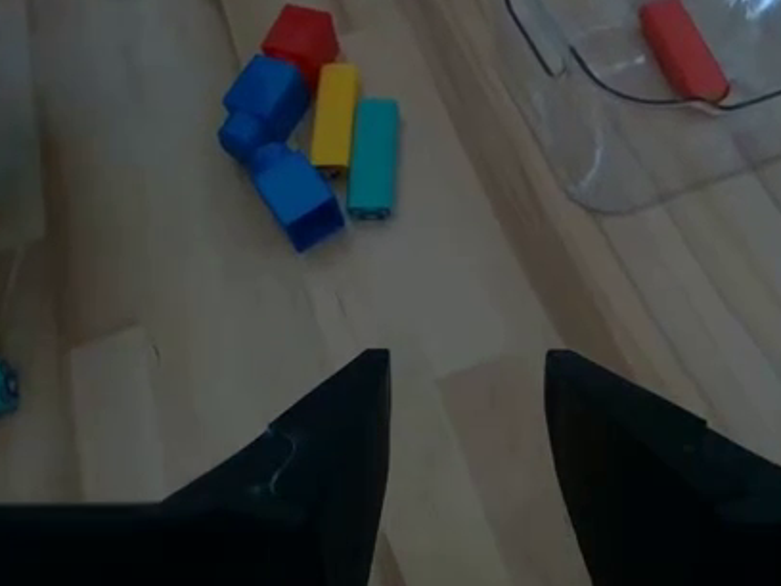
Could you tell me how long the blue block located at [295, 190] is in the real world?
5.8 cm.
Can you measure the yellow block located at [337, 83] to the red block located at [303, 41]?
3.2 cm.
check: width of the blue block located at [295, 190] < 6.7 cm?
Yes.
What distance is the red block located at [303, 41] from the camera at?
37.4 cm.
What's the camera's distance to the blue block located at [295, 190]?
32.8 cm.
